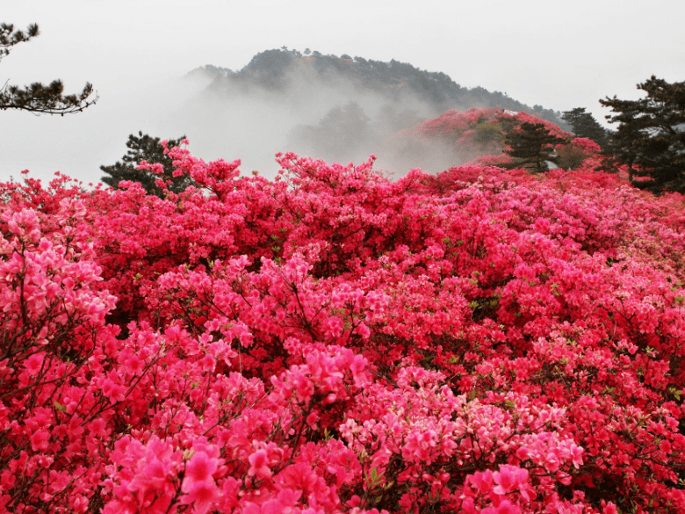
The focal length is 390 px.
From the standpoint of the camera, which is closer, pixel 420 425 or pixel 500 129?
pixel 420 425

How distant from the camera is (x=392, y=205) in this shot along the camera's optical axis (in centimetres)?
748

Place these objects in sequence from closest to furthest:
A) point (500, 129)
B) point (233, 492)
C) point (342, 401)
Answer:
point (233, 492)
point (342, 401)
point (500, 129)

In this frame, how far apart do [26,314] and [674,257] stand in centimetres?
1274

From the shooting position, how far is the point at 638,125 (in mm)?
22278

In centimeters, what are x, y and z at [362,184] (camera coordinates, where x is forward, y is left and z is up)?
(785, -40, 145)

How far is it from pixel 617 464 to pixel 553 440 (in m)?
1.77

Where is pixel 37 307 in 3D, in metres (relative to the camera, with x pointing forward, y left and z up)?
(2.15, 1.66, -0.27)

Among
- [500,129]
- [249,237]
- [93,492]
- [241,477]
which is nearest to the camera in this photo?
[241,477]

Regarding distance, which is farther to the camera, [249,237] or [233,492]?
[249,237]

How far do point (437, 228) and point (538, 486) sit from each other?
5.30 meters

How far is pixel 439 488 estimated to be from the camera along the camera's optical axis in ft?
7.86

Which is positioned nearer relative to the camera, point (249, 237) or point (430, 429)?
point (430, 429)

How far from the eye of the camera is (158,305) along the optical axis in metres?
5.40

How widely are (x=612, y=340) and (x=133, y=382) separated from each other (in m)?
5.31

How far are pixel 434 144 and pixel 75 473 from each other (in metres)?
48.1

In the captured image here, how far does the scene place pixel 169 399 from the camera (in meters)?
3.09

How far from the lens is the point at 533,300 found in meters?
5.27

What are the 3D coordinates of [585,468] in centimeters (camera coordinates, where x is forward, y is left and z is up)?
(341, -214, -186)

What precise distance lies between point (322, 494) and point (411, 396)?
132 centimetres

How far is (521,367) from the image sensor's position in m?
4.20

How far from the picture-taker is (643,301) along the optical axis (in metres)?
4.95

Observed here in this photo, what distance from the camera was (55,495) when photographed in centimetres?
226
